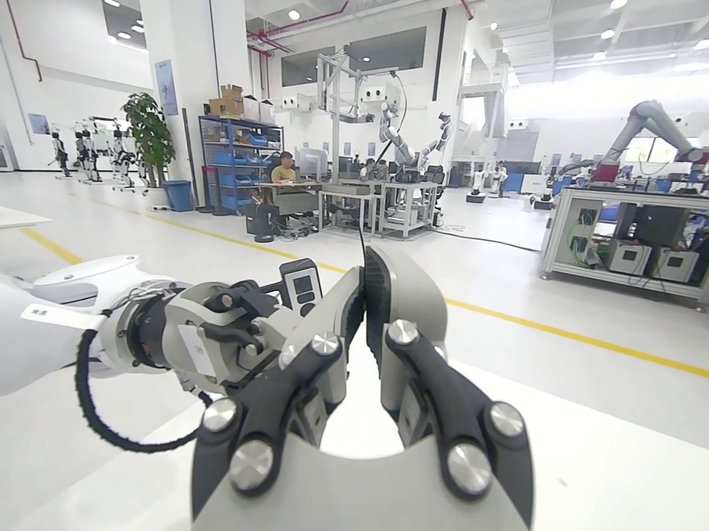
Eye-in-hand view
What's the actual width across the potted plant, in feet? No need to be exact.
2 ft
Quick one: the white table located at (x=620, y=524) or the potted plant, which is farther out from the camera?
The potted plant
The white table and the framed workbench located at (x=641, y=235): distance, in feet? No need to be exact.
11 ft
